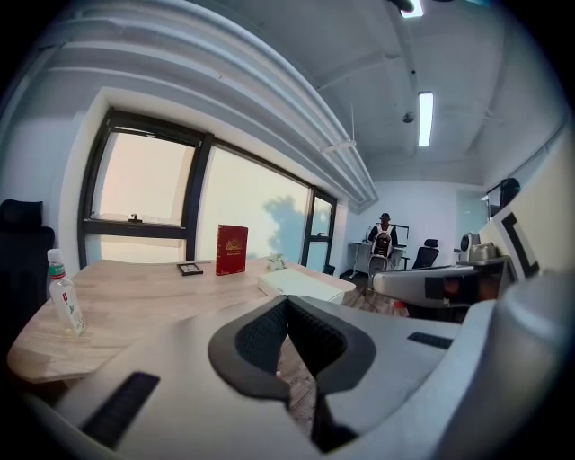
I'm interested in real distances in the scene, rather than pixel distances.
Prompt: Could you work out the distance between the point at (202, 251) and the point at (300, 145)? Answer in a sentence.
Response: The point at (202, 251) and the point at (300, 145) sit about 1.53 m from each other.

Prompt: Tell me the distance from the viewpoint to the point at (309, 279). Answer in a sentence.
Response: The z-distance from the camera to the point at (309, 279) is 0.62 m.

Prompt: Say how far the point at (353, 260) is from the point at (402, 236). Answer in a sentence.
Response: Measured point to point, the point at (353, 260) and the point at (402, 236) are 1.31 m apart.

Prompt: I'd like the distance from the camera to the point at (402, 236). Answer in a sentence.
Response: The point at (402, 236) has a depth from the camera of 2.44 m.

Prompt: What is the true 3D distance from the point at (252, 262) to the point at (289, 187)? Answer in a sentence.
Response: A string stretched from the point at (252, 262) to the point at (289, 187) would measure 1.26 m.

